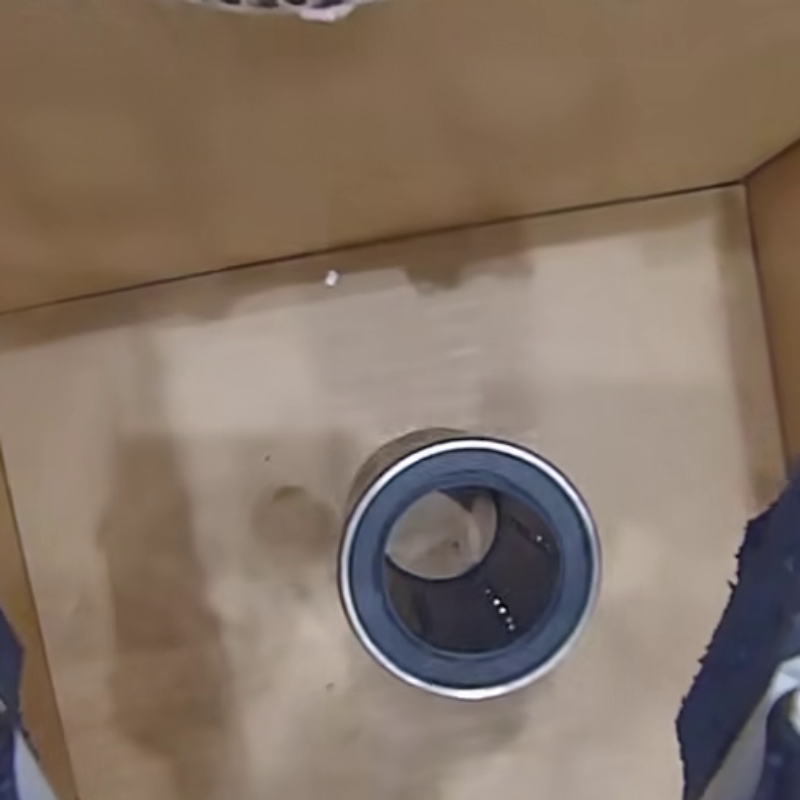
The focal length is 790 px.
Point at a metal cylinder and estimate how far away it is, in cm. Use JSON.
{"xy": [472, 545], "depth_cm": 21.8}
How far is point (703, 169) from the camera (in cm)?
19.3
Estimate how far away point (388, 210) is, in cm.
18.0
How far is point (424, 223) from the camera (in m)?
0.20
